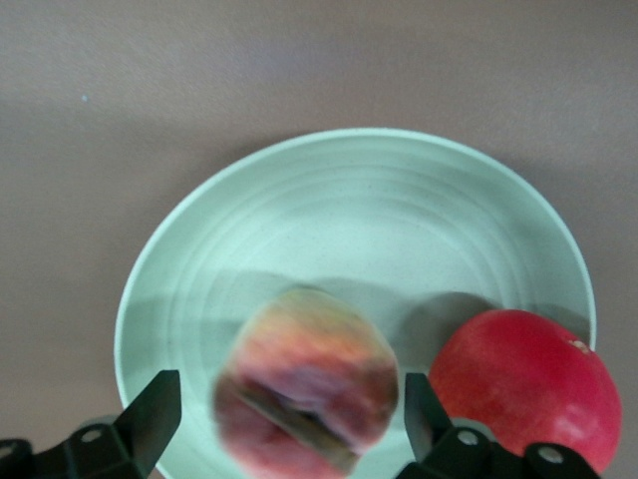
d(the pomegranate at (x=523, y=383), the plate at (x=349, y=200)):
10 cm
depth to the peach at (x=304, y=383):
14 cm
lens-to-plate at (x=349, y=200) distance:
18 cm
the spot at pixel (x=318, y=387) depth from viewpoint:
14 cm
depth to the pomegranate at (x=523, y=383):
15 cm
